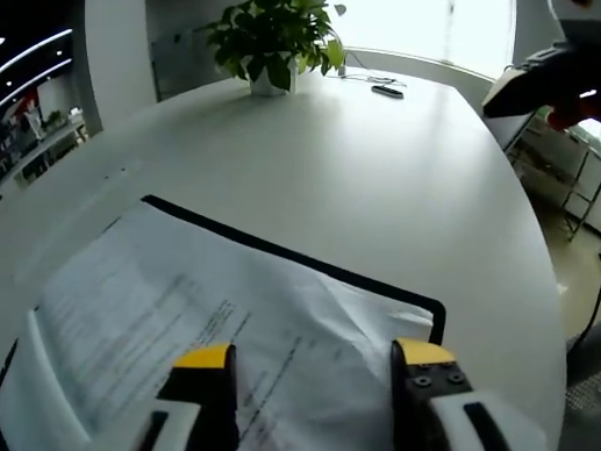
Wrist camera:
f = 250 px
(1) Distance of point (277,443) from the lens?
Solution: 8.0 centimeters
(2) Is the potted plant located at (276,38) farther from the camera than point (214,221)? (Y/N)
Solution: Y
(3) Estimate the camera's range to point (401,183).
Solution: 25.4 centimeters
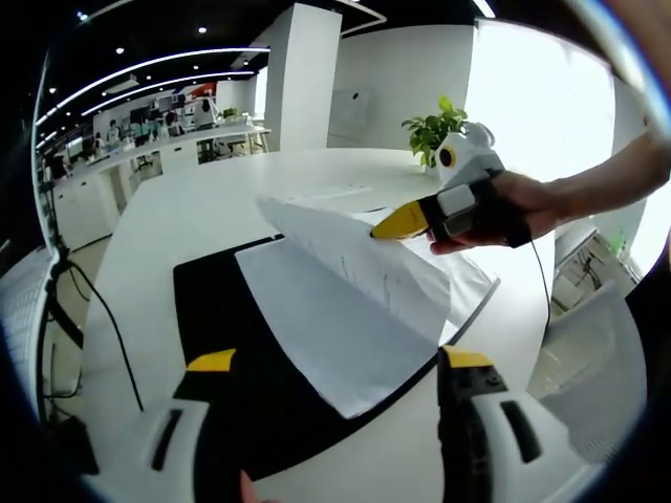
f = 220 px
(4) Distance of point (171,315) from the lens?
Solution: 21.9 centimeters
(5) Is the folder located at (210,293) farther from the camera than point (509,289)? (Y/N)
Solution: N
(6) Estimate the camera's range to point (232,94).
Solution: 503.3 centimeters
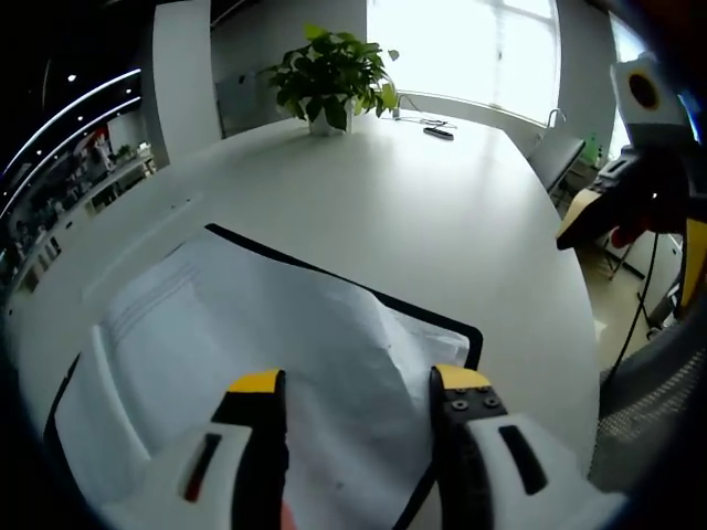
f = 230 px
(7) Distance of the page located at (287,330) from the lens?
Solution: 14.2 centimeters
(8) Is point (273,187) farther from the camera than point (301,271)? (Y/N)
Solution: Y
(9) Estimate the camera's range to point (436,159).
Solution: 43.3 centimeters
